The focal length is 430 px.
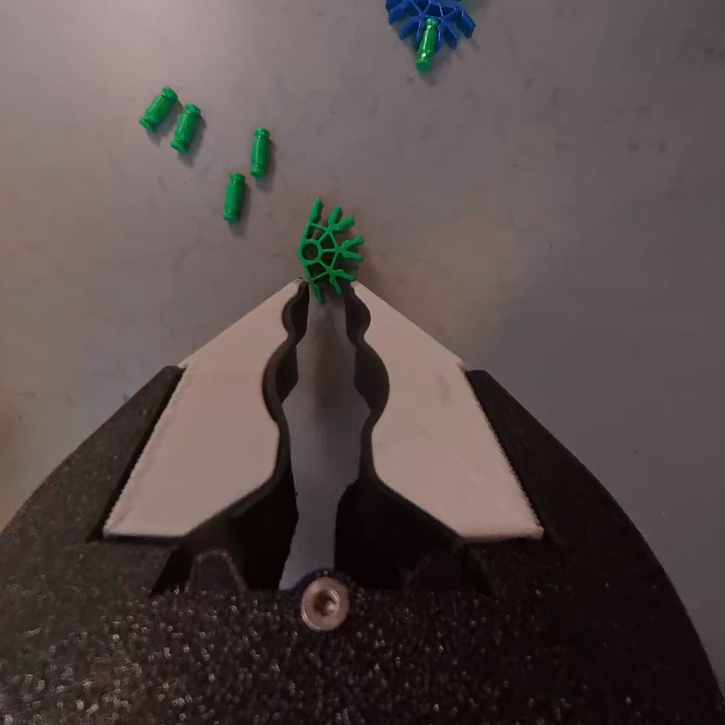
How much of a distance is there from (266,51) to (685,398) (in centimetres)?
20.7

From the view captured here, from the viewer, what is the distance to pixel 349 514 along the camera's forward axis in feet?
0.53

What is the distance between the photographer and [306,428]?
16.1cm

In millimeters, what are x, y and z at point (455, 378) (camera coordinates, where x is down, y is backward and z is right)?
(3, -97, 20)

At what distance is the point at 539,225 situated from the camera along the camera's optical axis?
0.539 feet

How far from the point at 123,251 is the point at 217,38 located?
9.2 centimetres

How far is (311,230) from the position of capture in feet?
0.51

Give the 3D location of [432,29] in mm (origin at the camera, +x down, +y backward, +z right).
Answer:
(-126, -154, 26)

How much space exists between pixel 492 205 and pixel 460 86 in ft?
0.16

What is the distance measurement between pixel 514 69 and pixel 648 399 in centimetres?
13.5

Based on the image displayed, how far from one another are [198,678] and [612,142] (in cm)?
20.2

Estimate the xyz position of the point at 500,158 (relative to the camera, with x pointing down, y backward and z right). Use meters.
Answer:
(-0.079, -0.163, 0.053)

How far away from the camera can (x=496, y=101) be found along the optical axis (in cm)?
16.3

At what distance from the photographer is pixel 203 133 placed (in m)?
0.16

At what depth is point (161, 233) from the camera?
157 millimetres

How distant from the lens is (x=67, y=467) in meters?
0.07

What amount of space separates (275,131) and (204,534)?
149 mm

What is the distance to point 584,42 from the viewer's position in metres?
0.16
